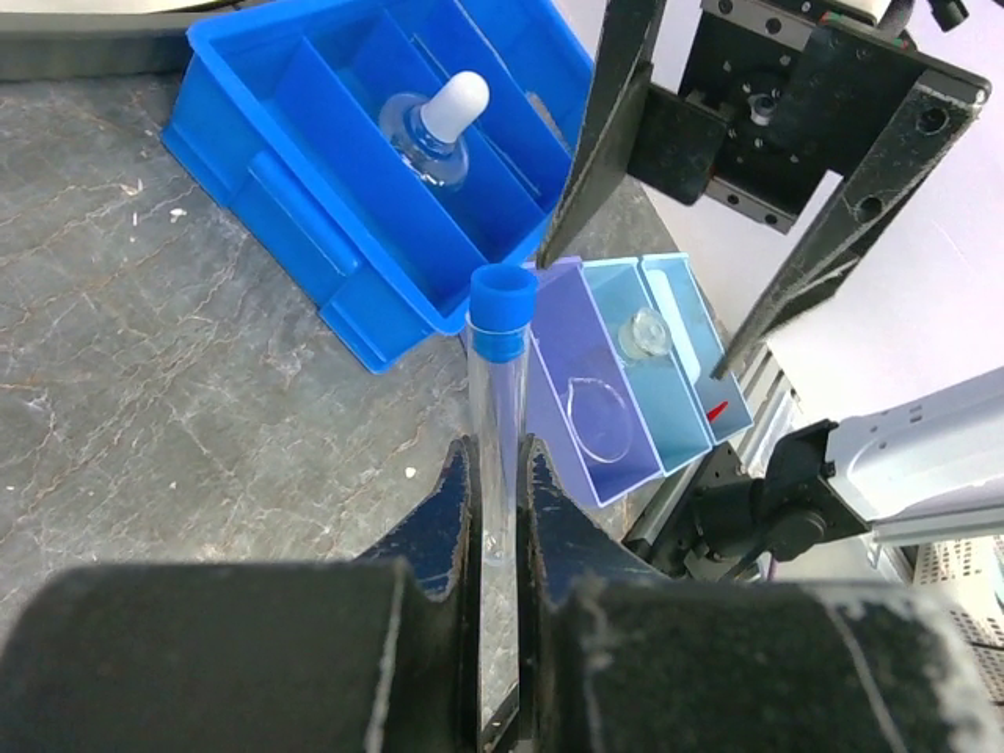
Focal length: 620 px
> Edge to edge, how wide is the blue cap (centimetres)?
1.2 centimeters
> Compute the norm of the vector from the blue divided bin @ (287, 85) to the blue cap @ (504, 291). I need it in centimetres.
35.7 centimeters
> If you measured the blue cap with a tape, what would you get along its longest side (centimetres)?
1.9 centimeters
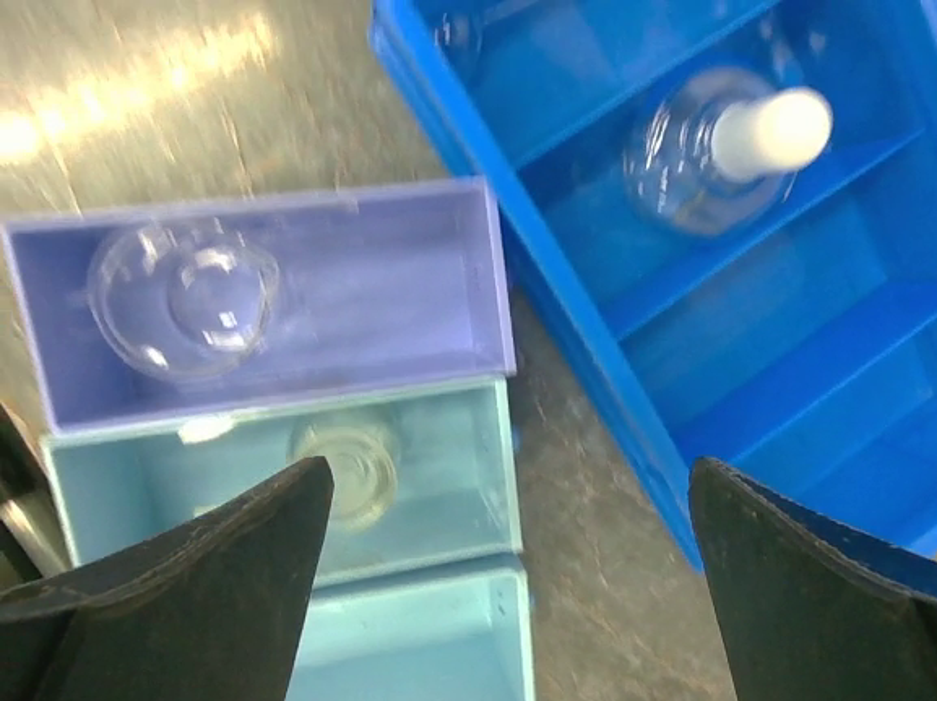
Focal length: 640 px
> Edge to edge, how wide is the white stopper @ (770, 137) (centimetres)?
2.6 centimeters
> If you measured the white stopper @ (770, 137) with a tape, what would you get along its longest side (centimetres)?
4.5 centimeters
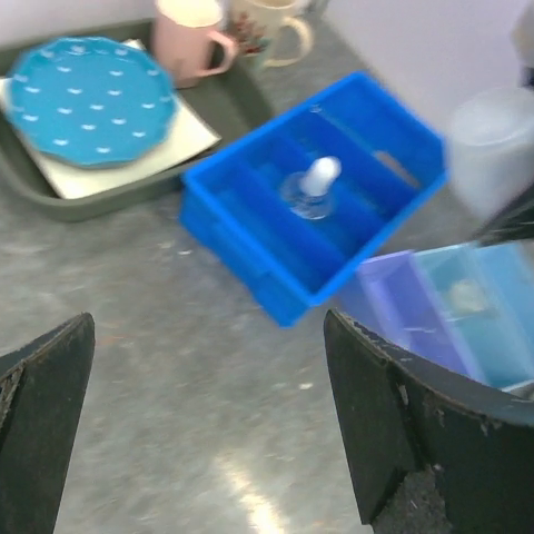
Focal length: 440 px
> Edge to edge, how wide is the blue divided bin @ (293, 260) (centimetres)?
19.6 centimeters
